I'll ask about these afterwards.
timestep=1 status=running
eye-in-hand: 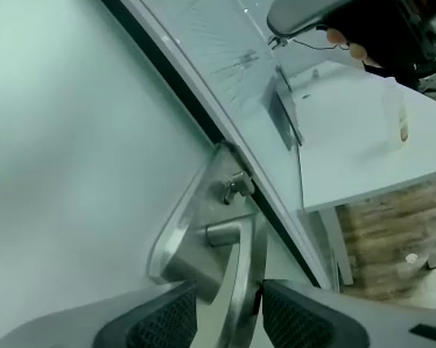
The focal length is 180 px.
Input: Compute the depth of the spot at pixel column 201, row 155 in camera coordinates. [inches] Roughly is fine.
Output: 9
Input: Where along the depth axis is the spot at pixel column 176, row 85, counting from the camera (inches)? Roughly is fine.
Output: 8
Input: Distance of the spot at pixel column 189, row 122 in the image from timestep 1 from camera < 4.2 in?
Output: no
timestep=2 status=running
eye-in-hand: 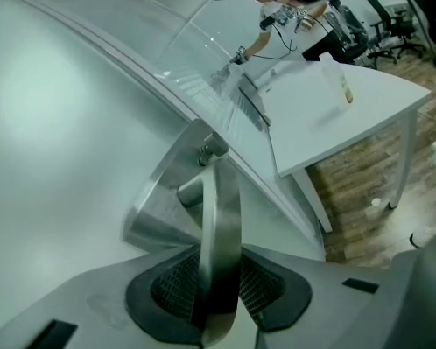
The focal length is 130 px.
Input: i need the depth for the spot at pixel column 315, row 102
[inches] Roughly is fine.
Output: 20
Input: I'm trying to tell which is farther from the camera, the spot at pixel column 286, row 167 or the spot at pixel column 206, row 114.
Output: spot at pixel column 286, row 167
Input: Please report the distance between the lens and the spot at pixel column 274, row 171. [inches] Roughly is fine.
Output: 18
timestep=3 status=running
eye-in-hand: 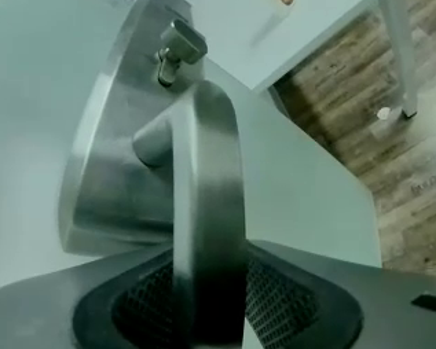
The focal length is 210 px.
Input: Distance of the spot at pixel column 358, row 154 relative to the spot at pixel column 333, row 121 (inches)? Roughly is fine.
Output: 9
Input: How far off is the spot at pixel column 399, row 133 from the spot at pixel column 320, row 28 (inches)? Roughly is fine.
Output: 30
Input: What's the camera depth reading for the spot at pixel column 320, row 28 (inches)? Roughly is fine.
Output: 13
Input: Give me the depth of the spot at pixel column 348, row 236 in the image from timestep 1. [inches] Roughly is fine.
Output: 36
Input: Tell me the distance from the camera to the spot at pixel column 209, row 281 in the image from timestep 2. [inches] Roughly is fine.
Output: 3
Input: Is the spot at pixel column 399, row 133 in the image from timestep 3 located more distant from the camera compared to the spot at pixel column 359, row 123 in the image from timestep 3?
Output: no
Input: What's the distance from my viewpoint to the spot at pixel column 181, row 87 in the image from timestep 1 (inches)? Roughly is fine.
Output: 8
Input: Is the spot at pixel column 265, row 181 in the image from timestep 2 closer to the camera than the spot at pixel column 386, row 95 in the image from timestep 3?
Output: yes
